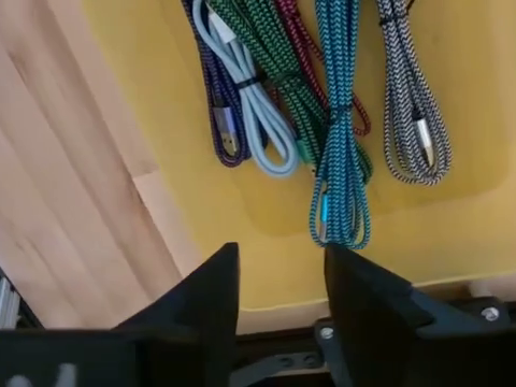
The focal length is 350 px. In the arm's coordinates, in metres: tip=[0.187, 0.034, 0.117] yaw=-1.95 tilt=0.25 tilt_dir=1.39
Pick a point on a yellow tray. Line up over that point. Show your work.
Yellow tray: pixel (507, 219)
Where the gripper would land: (314, 161)
Offset right in the picture ≈ 0.118 m
Offset up in the picture ≈ -0.038 m
Picture right, in the arm's axes = (cos(yaw), sin(yaw)) = (cos(-1.95), sin(-1.95)) = (-0.370, -0.929)
Picture up, in the arm's axes = (-sin(yaw), cos(yaw)) = (0.929, -0.370)
Move = offset right · picture right + offset up · picture up = 0.118 · (-0.370, -0.929) + (-0.038) · (0.929, -0.370) = (-0.079, -0.096) m
New position = tip + move = (0.187, 0.034) + (-0.079, -0.096) = (0.108, -0.062) m
Distance to move = √((-0.079)² + (-0.096)²) = 0.124 m
Lined up before the move (within 0.02 m)? 0.124 ≥ 0.02, so no
